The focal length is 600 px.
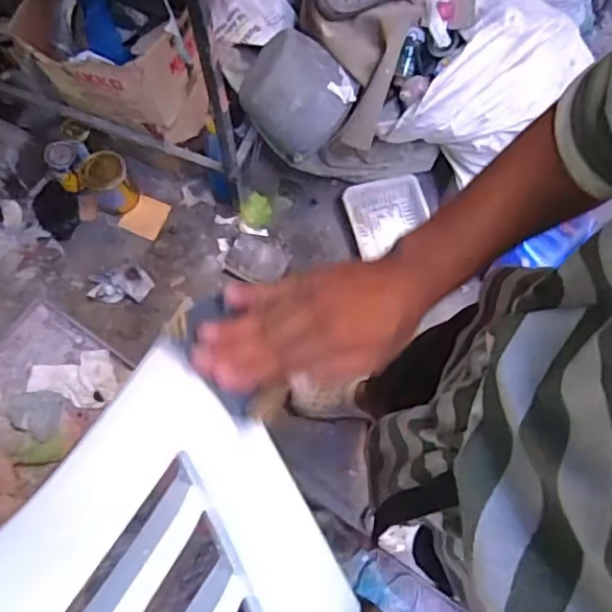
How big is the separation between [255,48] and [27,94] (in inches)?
21.58

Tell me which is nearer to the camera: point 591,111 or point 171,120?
point 591,111

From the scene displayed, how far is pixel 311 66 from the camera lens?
1.240 m

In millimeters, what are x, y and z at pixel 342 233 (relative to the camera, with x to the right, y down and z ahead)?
(88, -177, 1473)

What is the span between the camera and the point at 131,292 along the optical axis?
1437 millimetres

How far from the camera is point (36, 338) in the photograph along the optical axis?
71.7 centimetres

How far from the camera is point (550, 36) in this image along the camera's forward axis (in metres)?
1.196

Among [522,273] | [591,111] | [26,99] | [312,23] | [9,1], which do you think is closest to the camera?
[591,111]

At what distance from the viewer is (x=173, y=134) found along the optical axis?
1.355 m

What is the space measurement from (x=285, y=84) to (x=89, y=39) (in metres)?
0.378

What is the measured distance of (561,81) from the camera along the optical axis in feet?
4.083

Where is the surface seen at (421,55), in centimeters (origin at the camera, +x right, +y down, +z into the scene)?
(23.6, -51.1, 123.4)

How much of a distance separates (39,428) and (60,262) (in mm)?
889

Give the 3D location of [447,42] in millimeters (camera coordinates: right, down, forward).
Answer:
(284, -530, 1212)

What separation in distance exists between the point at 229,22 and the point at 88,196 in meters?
0.549

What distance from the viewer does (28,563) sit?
353 mm

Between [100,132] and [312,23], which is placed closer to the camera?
[312,23]

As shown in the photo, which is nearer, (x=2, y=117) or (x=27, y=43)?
(x=27, y=43)

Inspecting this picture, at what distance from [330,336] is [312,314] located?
0.066ft

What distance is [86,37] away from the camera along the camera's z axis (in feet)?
3.674

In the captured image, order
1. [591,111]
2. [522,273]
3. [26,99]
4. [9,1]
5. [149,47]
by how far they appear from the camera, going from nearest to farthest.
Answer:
[591,111] < [522,273] < [149,47] < [26,99] < [9,1]

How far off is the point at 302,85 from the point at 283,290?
0.899 metres

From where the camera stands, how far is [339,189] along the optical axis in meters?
1.531
